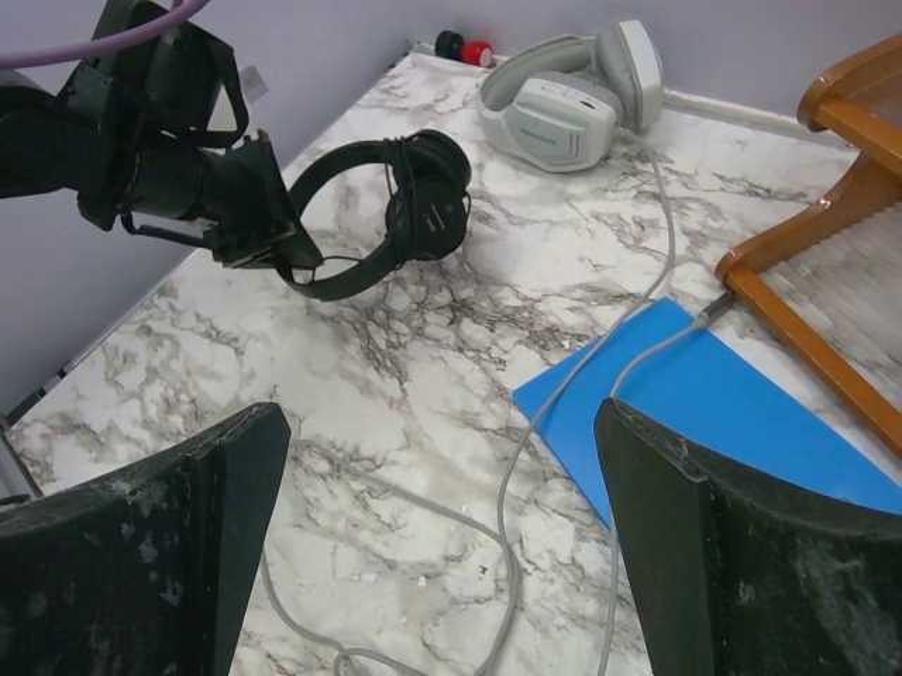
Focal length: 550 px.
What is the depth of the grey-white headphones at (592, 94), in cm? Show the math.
True size: about 18.3 cm
Endpoints: (486, 134), (660, 70)
Size in pixels = sqrt((660 - 486)^2 + (134 - 70)^2) = 185 px
Distance = focal length * true size / size in pixels = 550 * 18.3 / 185 = 54.4 cm
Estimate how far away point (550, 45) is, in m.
0.645
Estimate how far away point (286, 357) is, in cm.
55.0
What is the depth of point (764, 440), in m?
0.377
